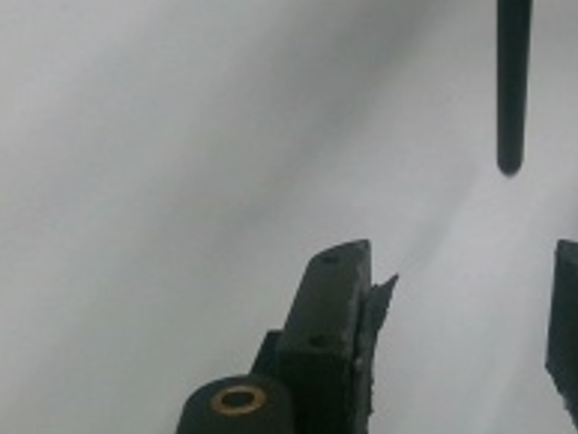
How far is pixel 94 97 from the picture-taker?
0.245 meters

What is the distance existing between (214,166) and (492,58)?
11.4cm

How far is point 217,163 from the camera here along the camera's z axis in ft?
0.741

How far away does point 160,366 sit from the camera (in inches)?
7.42

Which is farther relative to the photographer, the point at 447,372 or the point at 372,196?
the point at 372,196

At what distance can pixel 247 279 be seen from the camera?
202 millimetres

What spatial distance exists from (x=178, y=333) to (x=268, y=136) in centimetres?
7.6

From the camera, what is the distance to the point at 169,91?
0.245m

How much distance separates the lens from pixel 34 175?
228 mm

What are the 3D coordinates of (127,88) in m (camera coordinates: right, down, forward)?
(-0.055, -0.045, 0.246)

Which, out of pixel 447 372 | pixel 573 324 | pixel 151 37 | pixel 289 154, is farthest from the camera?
pixel 151 37

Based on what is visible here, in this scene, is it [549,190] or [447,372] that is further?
[549,190]

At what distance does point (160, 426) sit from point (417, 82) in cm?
14.8

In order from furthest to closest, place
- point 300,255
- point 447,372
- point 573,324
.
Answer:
point 300,255
point 447,372
point 573,324

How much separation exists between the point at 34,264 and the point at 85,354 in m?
0.035

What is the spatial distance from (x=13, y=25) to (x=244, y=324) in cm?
15.2

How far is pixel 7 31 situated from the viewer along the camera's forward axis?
264 millimetres

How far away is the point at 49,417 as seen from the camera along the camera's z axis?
0.184 meters

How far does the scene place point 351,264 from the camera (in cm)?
10.2

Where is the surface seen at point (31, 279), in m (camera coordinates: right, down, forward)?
(-0.074, 0.019, 0.207)

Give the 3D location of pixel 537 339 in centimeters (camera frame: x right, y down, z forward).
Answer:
(7.4, 3.7, 18.3)

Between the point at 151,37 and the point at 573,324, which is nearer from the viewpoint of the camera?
the point at 573,324
